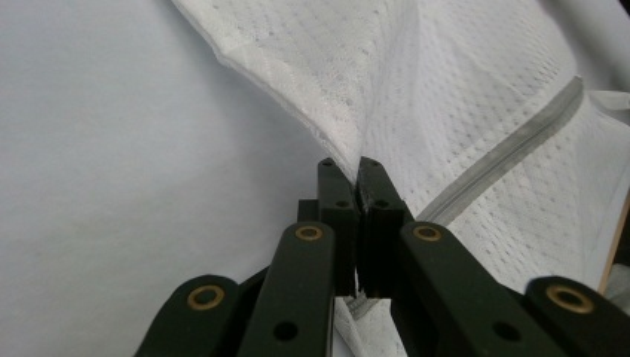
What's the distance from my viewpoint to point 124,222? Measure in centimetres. 9.6 centimetres
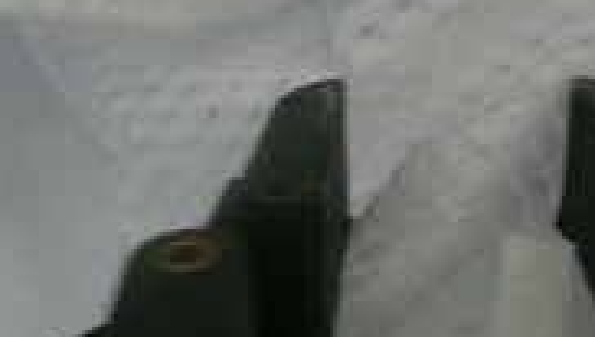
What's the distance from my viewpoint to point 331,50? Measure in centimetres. 13.6 centimetres
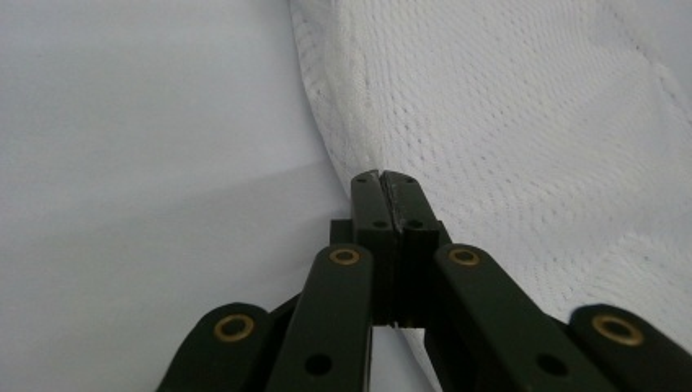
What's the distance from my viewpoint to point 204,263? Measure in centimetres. 11.5 centimetres
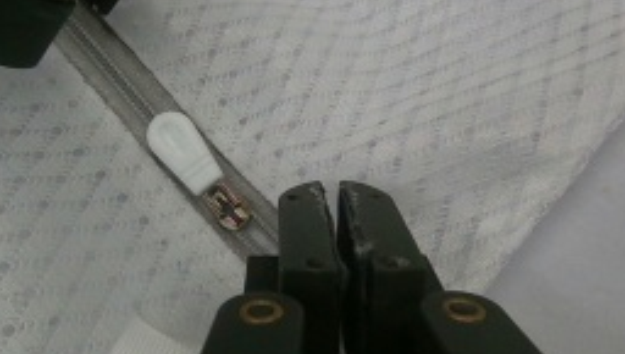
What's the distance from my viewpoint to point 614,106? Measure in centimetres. 11.9 centimetres
